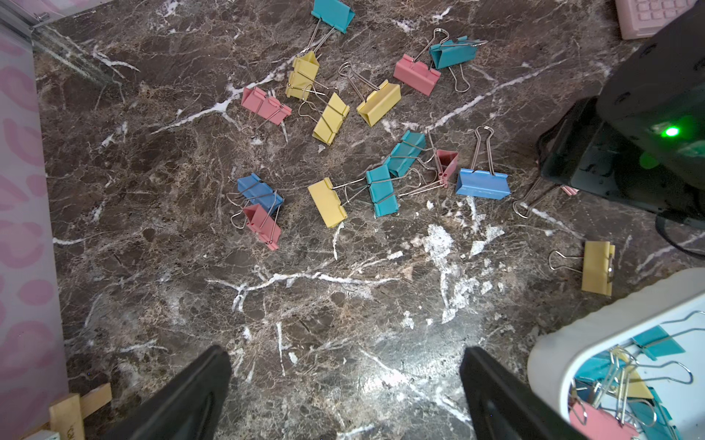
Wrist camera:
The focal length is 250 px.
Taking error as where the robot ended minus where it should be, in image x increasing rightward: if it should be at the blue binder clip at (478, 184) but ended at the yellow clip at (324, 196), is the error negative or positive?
negative

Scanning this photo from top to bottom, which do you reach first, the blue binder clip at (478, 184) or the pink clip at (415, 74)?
the pink clip

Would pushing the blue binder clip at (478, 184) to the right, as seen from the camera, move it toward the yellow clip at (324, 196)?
no

